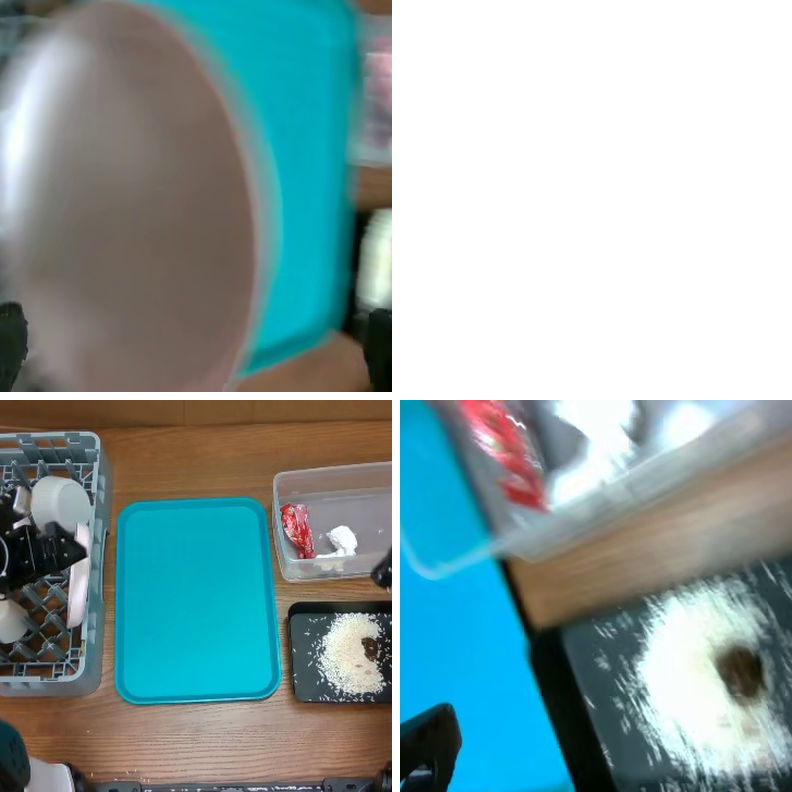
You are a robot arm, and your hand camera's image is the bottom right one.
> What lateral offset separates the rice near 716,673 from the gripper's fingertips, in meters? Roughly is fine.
About 0.07 meters right, I think.
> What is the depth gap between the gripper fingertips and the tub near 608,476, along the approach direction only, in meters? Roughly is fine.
Looks like 0.19 meters.
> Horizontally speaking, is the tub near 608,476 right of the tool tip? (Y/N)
N.
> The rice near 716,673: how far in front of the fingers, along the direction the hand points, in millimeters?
144 millimeters forward.
